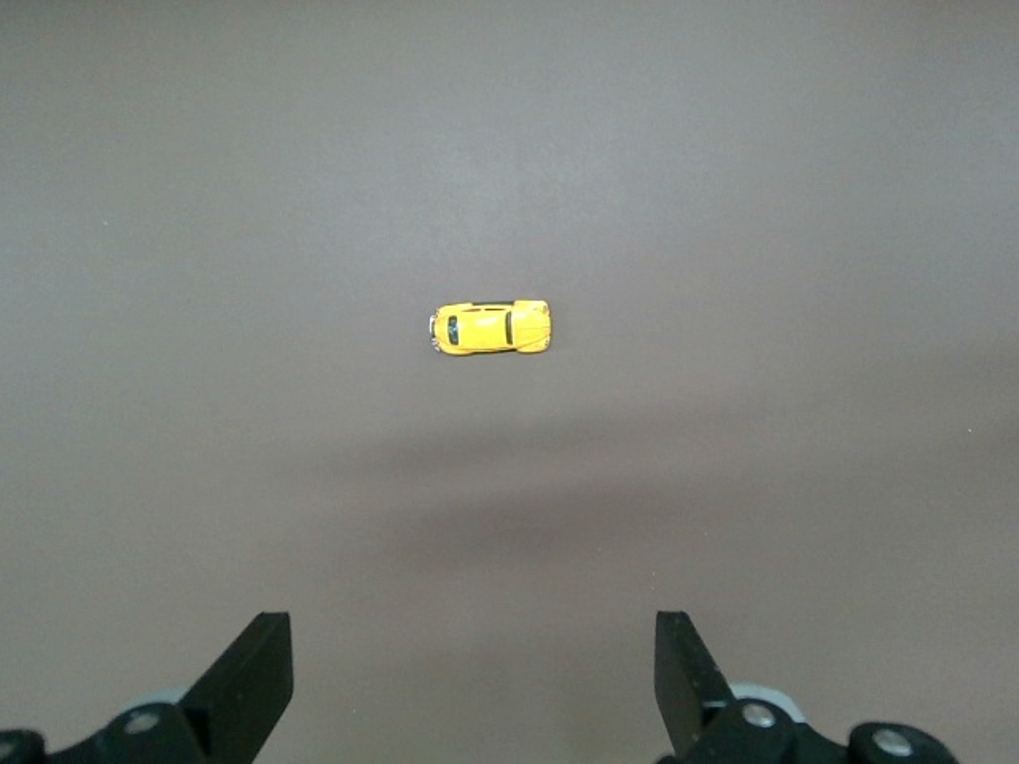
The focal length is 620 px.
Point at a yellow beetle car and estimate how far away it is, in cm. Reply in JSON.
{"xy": [518, 325], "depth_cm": 55.7}
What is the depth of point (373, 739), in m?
0.65
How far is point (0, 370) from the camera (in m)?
0.58
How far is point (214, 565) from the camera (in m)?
0.61
